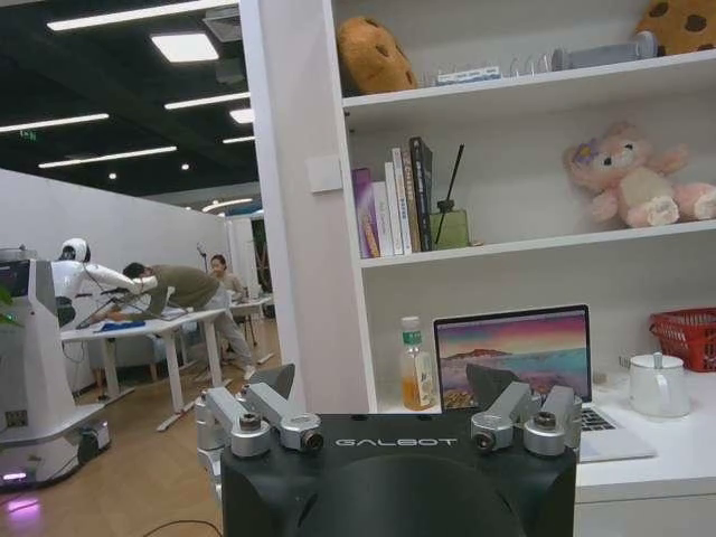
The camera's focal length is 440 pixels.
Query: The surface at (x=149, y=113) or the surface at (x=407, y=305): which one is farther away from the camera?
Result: the surface at (x=149, y=113)
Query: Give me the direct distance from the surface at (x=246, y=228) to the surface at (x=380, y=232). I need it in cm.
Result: 462 centimetres
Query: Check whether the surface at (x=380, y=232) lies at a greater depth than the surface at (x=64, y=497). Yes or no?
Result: no
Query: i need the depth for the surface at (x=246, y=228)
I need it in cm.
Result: 537 centimetres
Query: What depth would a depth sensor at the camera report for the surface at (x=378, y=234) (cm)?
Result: 100 centimetres
